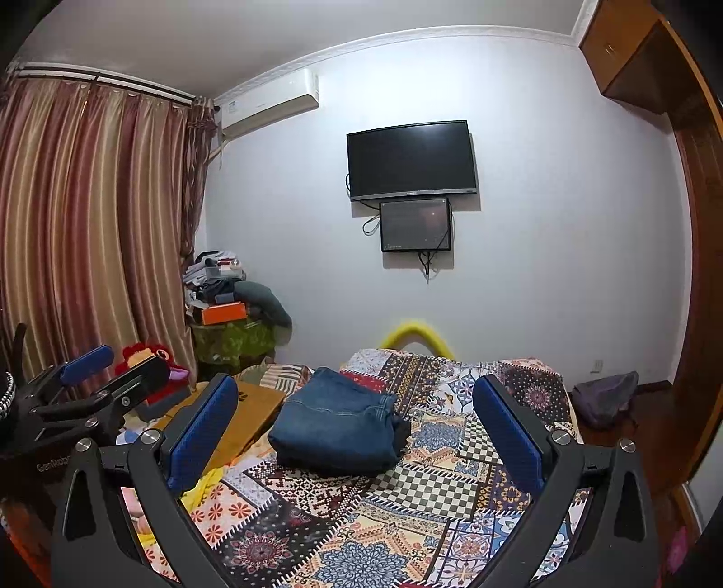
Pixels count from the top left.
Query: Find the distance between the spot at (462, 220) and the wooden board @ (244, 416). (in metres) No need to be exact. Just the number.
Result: 1.40
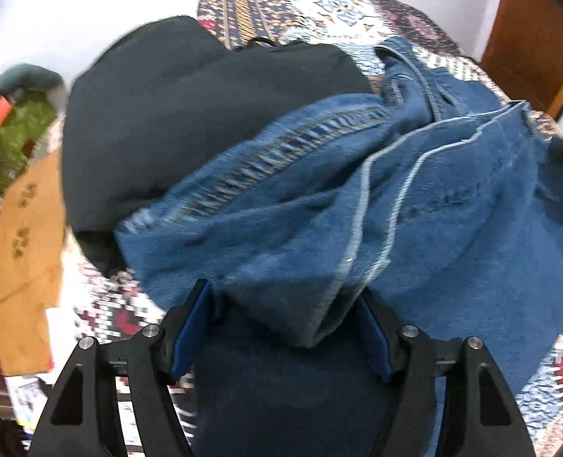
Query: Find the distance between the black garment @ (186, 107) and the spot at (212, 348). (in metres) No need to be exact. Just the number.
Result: 0.12
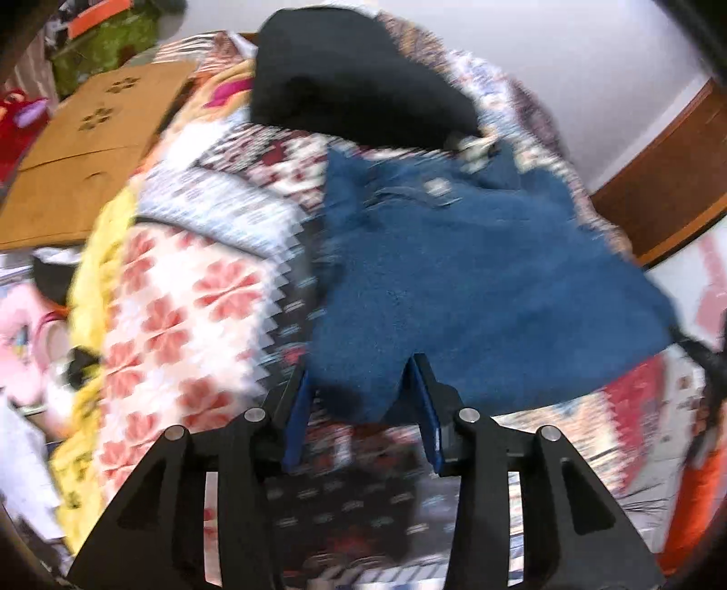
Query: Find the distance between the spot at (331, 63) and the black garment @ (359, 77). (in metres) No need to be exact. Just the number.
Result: 0.03
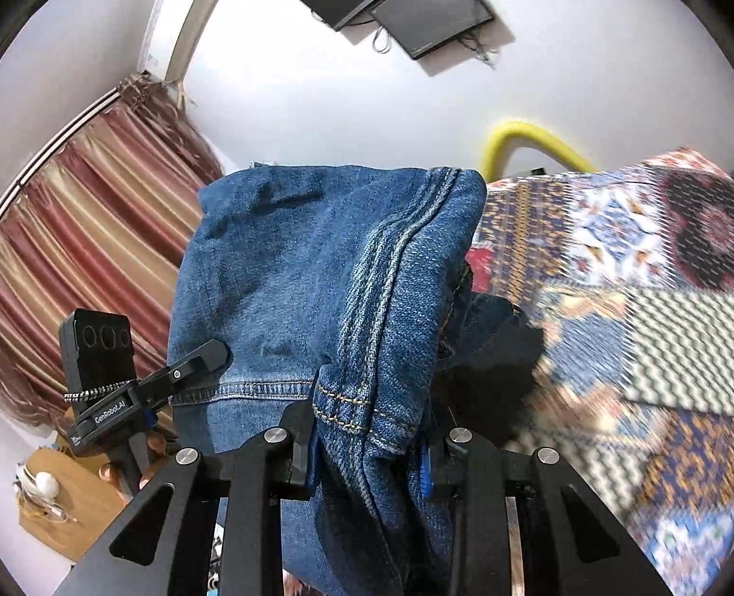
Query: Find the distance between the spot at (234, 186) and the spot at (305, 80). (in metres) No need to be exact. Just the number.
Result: 1.47
